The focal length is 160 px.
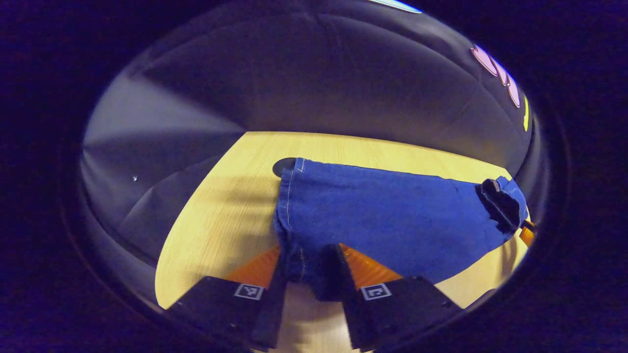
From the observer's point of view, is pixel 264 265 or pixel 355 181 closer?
pixel 264 265

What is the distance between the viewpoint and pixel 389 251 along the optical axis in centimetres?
12.7

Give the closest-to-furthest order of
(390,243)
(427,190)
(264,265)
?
(264,265) → (390,243) → (427,190)

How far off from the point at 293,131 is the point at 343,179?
193mm

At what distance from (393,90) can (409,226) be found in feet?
0.820

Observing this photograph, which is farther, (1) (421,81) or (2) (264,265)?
(1) (421,81)

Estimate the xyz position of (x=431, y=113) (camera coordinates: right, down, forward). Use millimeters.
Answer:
(249, -159, 233)

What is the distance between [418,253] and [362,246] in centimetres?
6.6

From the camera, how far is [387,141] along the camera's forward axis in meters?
0.331

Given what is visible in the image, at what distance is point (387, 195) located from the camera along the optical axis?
0.602 feet

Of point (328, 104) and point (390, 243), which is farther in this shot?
point (328, 104)

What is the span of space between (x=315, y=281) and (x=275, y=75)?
1.036 feet

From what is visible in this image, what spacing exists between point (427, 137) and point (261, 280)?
1.396 feet

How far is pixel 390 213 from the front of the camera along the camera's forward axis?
164 mm

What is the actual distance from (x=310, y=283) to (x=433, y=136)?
0.414m

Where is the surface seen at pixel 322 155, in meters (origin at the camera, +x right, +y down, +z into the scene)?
(0.017, -0.048, 0.277)

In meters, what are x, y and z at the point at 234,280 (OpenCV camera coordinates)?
(-0.041, 0.060, 0.057)

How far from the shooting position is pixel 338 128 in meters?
0.315

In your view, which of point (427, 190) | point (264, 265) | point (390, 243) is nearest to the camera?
point (264, 265)

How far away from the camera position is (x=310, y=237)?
0.141 m

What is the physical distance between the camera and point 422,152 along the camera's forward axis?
0.308 meters

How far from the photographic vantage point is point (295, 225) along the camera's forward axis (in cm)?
15.0

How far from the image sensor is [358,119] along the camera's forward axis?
28.7 cm
